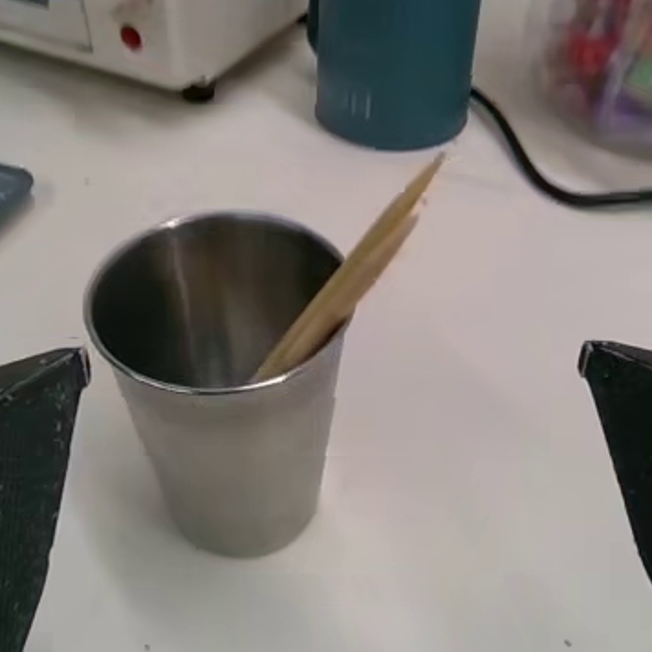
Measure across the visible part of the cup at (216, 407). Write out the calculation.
Real span: about 10.0 cm
Edges: (216, 213), (216, 552)
Span in pixels = 552 - 213 = 339 px
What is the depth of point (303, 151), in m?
0.392
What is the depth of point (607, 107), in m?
0.378
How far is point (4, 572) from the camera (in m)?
0.075
